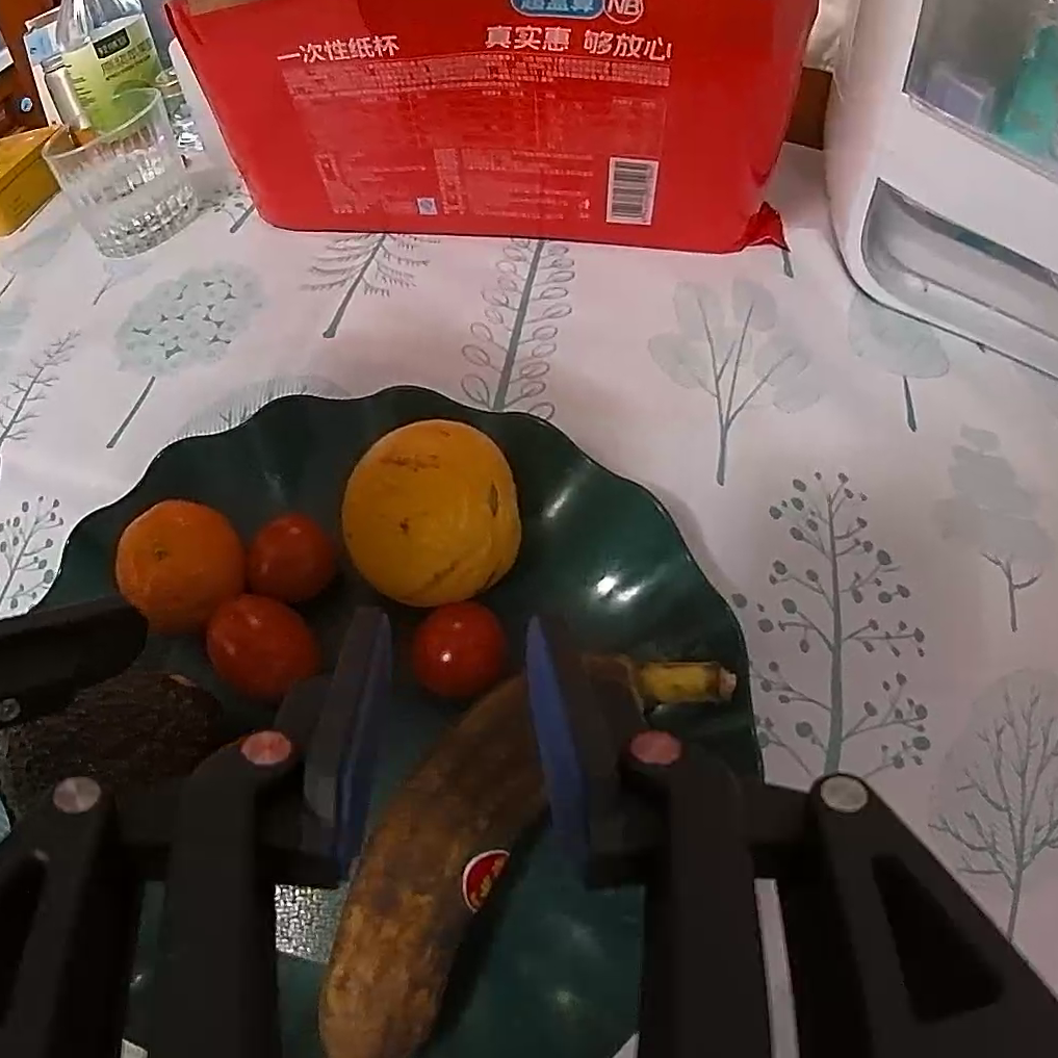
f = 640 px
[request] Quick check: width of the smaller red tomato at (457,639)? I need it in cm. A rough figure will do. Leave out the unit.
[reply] 3
